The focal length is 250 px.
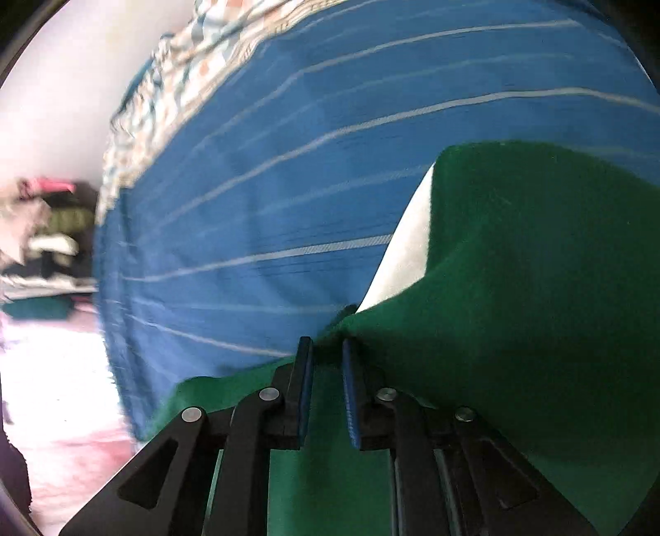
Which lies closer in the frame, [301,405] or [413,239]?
[301,405]

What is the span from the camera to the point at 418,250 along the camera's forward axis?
0.106 meters

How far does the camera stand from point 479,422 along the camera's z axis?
0.060 metres

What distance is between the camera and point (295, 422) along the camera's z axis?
67 mm

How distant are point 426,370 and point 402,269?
46 mm

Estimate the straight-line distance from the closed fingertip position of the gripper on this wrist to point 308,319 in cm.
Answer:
4.7

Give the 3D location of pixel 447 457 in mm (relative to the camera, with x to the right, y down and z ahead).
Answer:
(35, 53, 55)

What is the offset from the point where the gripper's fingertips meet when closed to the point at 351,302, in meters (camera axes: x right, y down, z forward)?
(0.013, -0.022, 0.028)

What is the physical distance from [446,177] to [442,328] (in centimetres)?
6.5

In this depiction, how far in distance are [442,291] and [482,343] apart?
28mm

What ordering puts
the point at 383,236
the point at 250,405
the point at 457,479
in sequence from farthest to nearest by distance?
1. the point at 383,236
2. the point at 250,405
3. the point at 457,479

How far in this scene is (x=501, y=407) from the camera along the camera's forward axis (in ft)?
0.258

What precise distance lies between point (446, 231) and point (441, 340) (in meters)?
0.046

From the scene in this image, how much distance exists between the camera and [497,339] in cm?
8.3

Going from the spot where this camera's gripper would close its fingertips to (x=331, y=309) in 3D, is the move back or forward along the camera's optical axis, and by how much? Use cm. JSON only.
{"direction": "forward", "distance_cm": 3.4}

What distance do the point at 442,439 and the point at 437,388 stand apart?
39 mm

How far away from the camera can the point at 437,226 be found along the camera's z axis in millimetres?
101

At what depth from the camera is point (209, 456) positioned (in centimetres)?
5.8

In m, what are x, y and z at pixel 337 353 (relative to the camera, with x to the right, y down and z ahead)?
(0.004, 0.036, 0.120)

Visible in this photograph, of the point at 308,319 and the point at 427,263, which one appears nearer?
the point at 427,263

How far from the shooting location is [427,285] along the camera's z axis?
10.0cm

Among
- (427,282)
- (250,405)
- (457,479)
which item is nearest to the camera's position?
(457,479)

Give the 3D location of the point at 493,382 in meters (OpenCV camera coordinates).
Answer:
(0.068, 0.043, 0.083)

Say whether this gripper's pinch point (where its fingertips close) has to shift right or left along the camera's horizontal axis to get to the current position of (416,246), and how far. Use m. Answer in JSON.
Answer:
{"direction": "right", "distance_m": 0.037}

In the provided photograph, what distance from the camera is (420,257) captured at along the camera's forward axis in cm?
10.5
